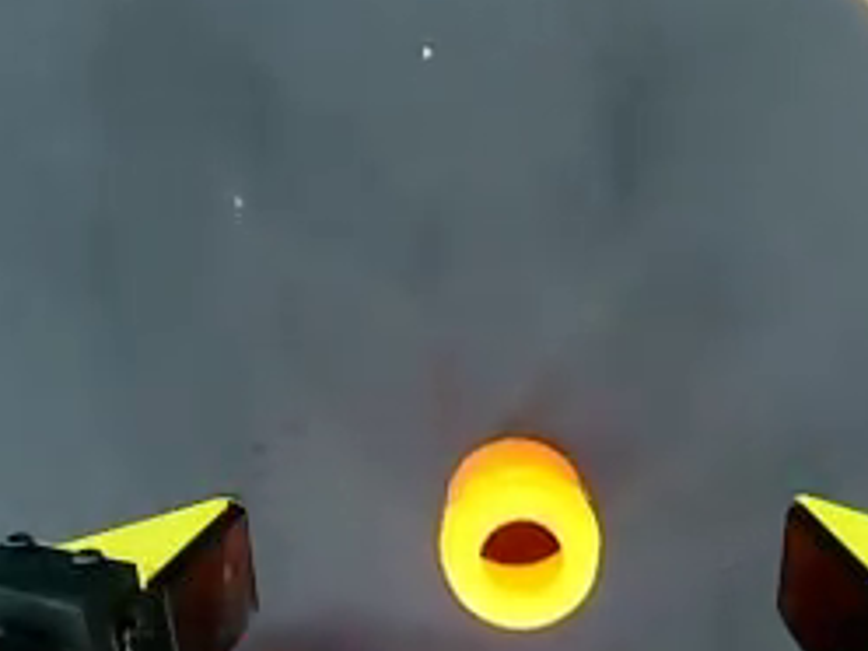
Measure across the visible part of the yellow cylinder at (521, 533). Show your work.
Physical size ~ 2.8 cm
Edge pixels: (442, 533), (600, 533)
Size in pixels = 600 - 442 = 158 px
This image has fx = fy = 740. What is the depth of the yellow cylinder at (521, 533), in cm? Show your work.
Depth = focal length * physical size / size in pixels = 740 * 2.8 / 158 = 13.1 cm
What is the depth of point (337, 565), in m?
0.161
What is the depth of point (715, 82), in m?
0.183
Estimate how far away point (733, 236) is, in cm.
17.7
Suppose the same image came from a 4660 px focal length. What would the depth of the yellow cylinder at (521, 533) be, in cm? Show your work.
Depth = focal length * physical size / size in pixels = 4660 * 2.8 / 158 = 82.6 cm
